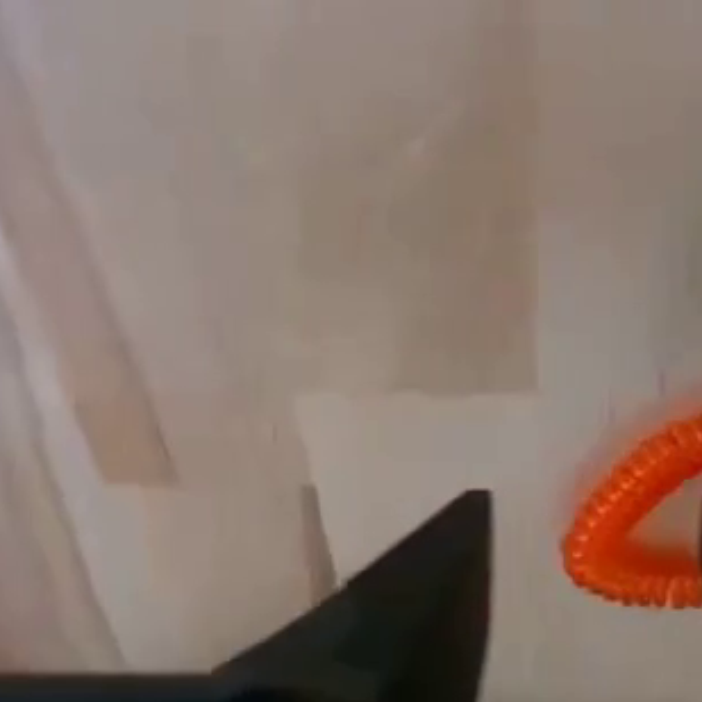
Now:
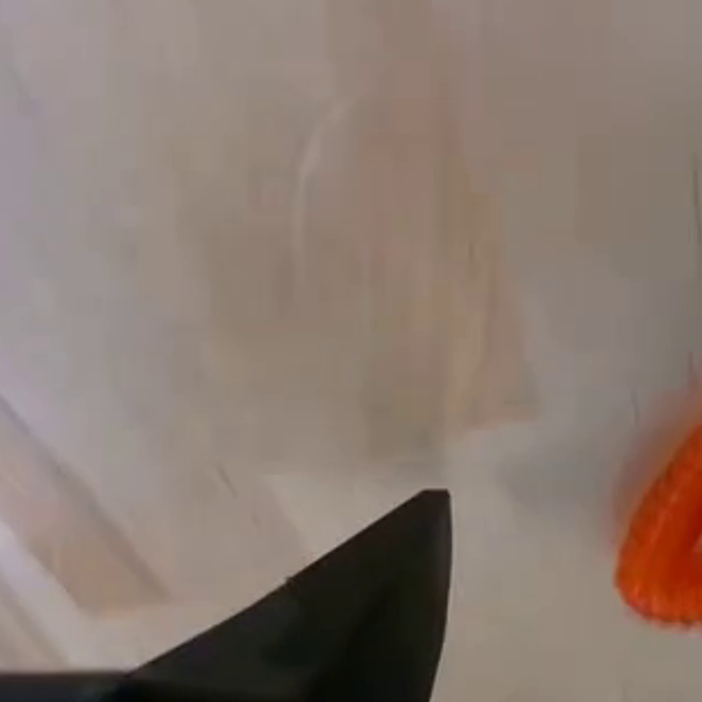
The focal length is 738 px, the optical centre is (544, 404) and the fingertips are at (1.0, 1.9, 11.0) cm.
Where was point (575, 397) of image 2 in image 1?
[567, 386]
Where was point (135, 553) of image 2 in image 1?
[162, 436]
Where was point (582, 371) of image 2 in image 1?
[578, 366]
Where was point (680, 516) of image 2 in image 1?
[626, 503]
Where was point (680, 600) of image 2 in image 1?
[607, 574]
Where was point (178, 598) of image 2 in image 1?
[186, 486]
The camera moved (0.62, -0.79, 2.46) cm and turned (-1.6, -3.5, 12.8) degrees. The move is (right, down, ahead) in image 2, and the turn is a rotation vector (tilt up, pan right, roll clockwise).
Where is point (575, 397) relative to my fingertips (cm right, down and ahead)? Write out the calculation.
Same point in image 1: (567, 386)
Lens distortion: small
With the camera's turn undone = (567, 386) rotated by (1.6, 3.5, -12.8) degrees = (605, 356)
Parallax in y = 356 - 397 = -41 px
Pixels from centre = 356 - 404 = -48 px
Depth = (focal length * move down - pixels from centre * move ahead) / parallax = (738 * (-0.79) - (-48) * 2.46) / (-41) = (-583.02 - (-118.08)) / (-41) = -464.94 / (-41) = 11.3 cm
Right of the camera = (x - centre x) * depth / focal length = (575 - 544) * 11.3 / 738 = 0.5 cm
Down from the camera = (y - centre y) * depth / focal length = (397 - 404) * 11.3 / 738 = -0.1 cm
From the fingertips = (right, down, depth) - fingertips = (0.5, -0.1, 11.3) - (1.0, 1.9, 11.0) = (-0.5, -2.0, 0.3) cm
Would closing now pinch that exact spot? maybe
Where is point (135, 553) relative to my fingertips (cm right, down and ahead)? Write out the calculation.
Same point in image 1: (162, 436)
Lens distortion: small
With the camera's turn undone = (162, 436) rotated by (1.6, 3.5, -12.8) degrees = (232, 491)
Parallax in x = 232 - 135 = 97 px
Pixels from centre = 232 - 544 = -312 px
Depth = (focal length * move right - pixels from centre * move ahead) / parallax = (738 * 0.62 - (-312) * 2.46) / 97 = (457.56 - (-767.52)) / 97 = 1225.08 / 97 = 12.6 cm
Right of the camera = (x - centre x) * depth / focal length = (135 - 544) * 12.6 / 738 = -7.0 cm
Down from the camera = (y - centre y) * depth / focal length = (553 - 404) * 12.6 / 738 = 2.5 cm
From the fingertips = (right, down, depth) - fingertips = (-7.0, 2.5, 12.6) - (1.0, 1.9, 11.0) = (-8.0, 0.6, 1.6) cm
Would closing now pinch that exact spot? no
